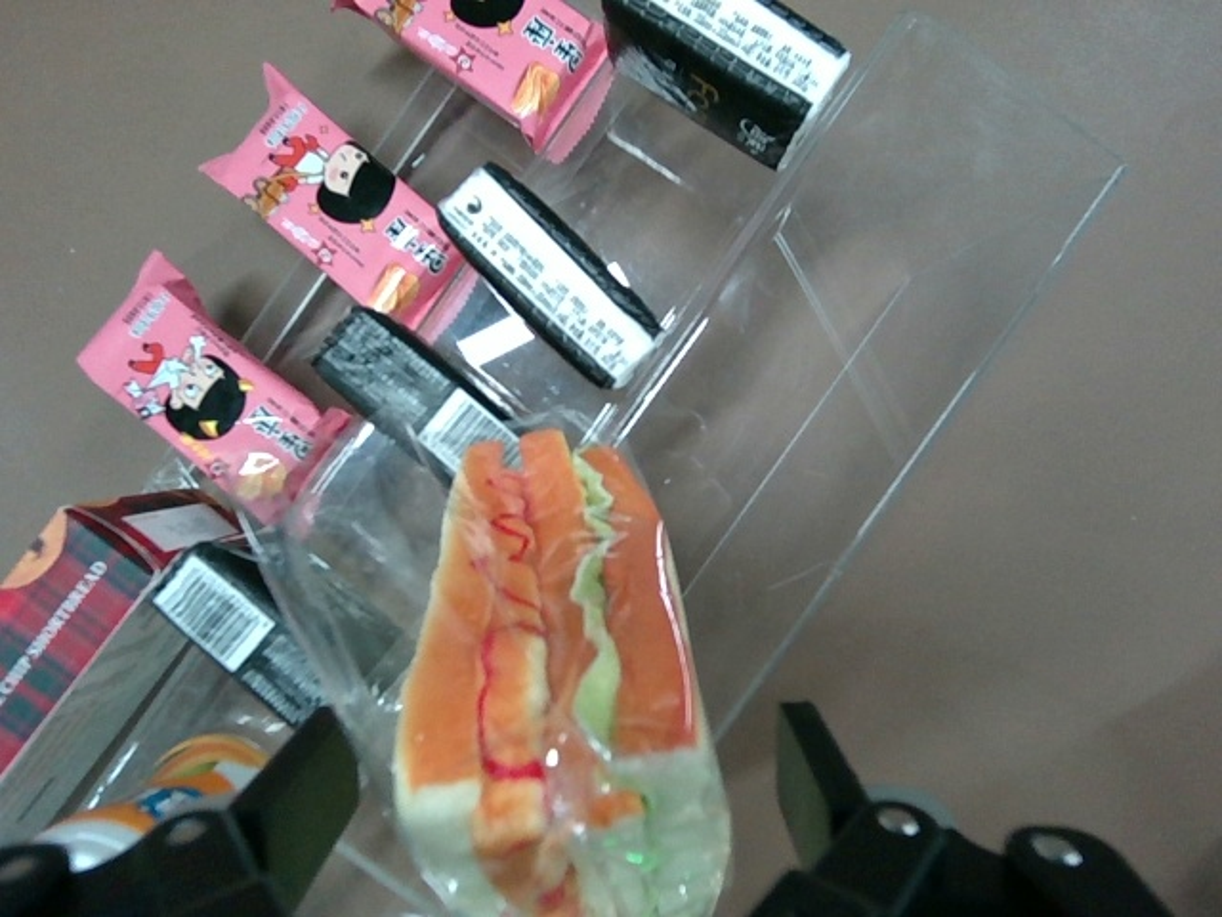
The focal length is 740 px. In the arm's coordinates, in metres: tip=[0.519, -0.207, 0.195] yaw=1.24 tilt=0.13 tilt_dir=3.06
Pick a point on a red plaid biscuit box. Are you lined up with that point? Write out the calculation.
Red plaid biscuit box: at (73, 679)
Spot straight below the gripper: (573, 712)
Gap right in the picture ≈ -0.181 m
Gap up in the picture ≈ -0.018 m (measured parallel to the ground, though from here the point appears above the landing spot)
Picture right, in the arm's axes = (cos(yaw), sin(yaw)) = (cos(1.24), sin(1.24)) = (0.325, 0.946)
Picture up, in the arm's axes = (-sin(yaw), cos(yaw)) = (-0.946, 0.325)
Move = gap right × picture right + gap up × picture up = -0.181 × (0.325, 0.946) + (-0.018) × (-0.946, 0.325) = (-0.042, -0.177) m
New position = tip + move = (0.519, -0.207) + (-0.042, -0.177) = (0.477, -0.384) m
Length of the move = √((-0.042)² + (-0.177)²) = 0.182 m
Lined up (within 0.02 m)? 0.182 ≥ 0.02, so no
